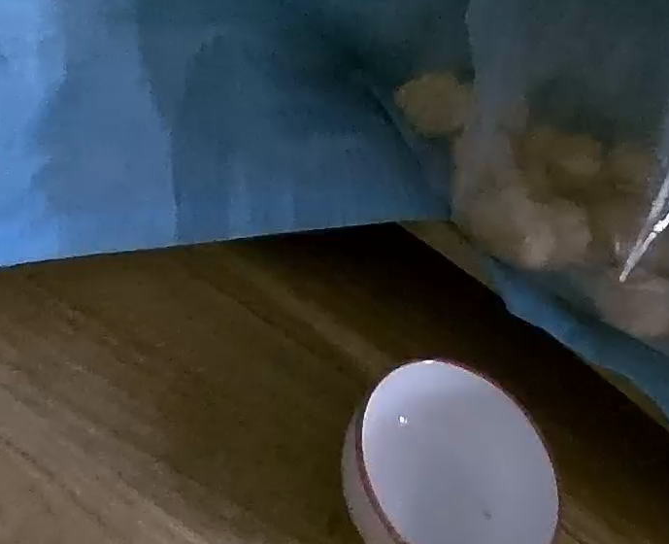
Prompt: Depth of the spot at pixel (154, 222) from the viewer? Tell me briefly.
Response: Around 25.3 centimeters.

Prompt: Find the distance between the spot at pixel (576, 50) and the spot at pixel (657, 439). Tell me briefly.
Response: 23.9 centimeters or so.

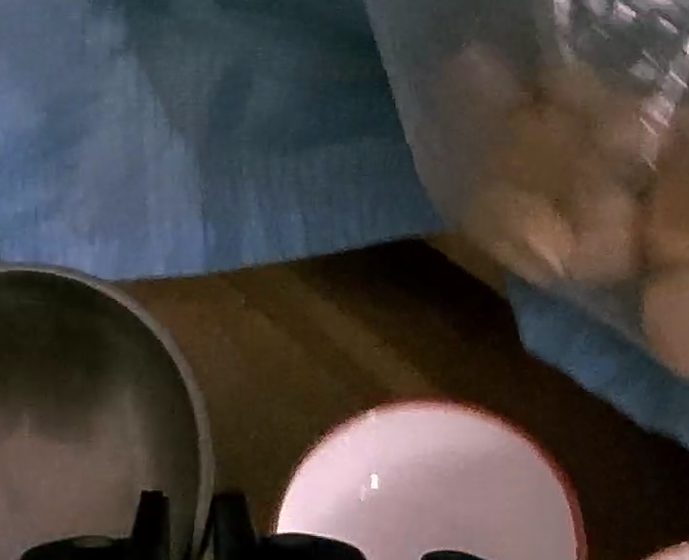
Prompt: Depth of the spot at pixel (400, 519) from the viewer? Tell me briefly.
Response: Around 19.8 centimeters.

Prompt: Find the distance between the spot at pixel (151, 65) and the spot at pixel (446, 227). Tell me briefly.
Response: 12.0 centimeters or so.

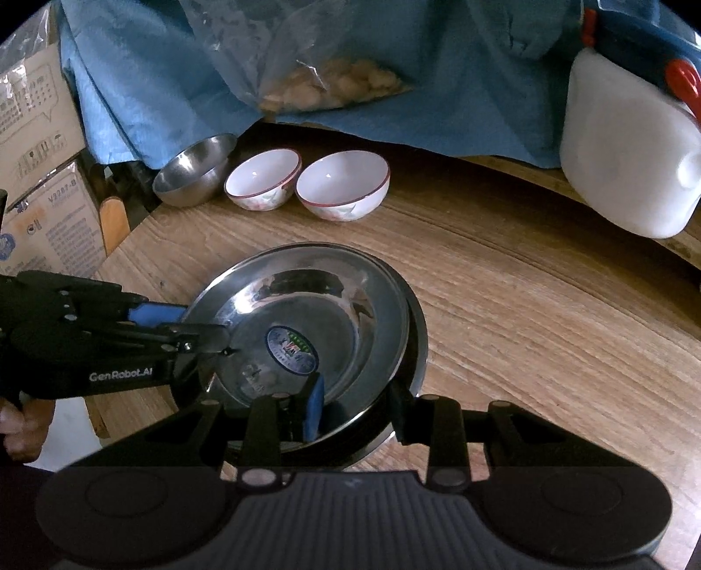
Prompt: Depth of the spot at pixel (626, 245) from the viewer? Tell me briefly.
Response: Around 21.2 centimeters.

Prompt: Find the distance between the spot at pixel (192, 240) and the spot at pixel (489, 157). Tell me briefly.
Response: 30.6 centimeters or so.

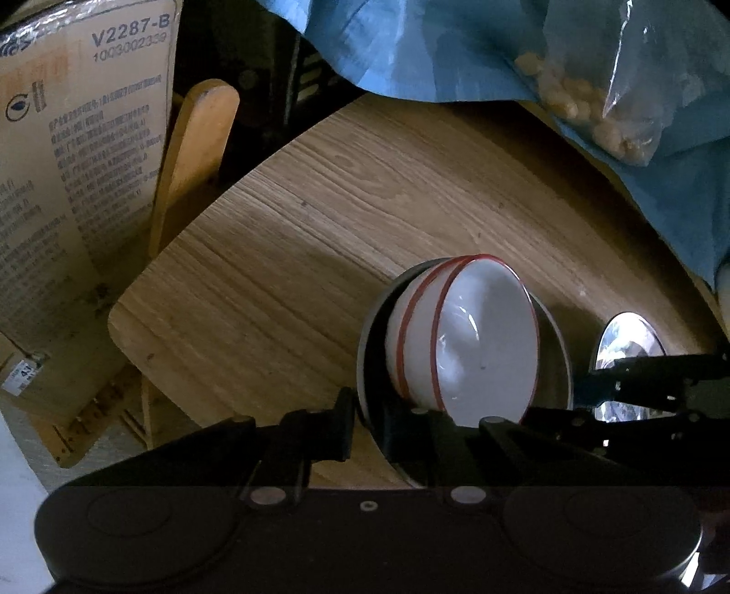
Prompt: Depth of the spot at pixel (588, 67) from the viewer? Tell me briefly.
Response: Around 17.8 centimeters.

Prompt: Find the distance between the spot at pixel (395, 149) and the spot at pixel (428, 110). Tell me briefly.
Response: 8.2 centimeters or so.

